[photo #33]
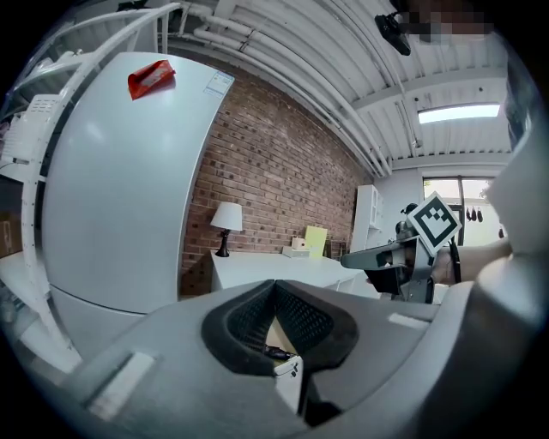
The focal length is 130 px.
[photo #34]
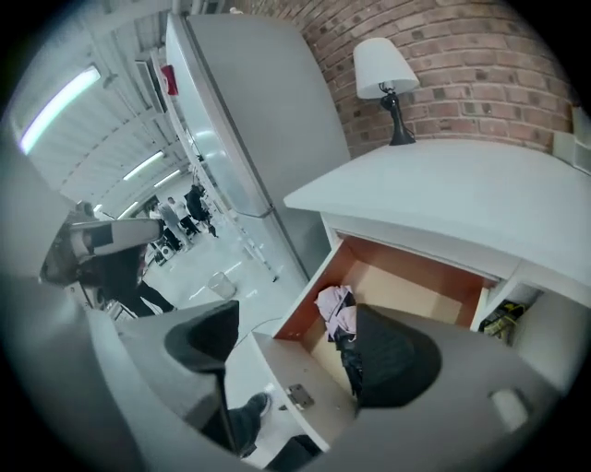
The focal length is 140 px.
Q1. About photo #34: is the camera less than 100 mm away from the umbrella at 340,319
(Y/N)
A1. N.

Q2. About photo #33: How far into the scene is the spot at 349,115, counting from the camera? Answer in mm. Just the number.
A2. 1408

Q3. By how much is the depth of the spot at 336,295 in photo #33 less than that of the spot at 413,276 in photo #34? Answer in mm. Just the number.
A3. 150

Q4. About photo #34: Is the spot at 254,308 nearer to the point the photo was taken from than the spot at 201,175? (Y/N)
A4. N.

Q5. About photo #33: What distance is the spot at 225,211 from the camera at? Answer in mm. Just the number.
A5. 779

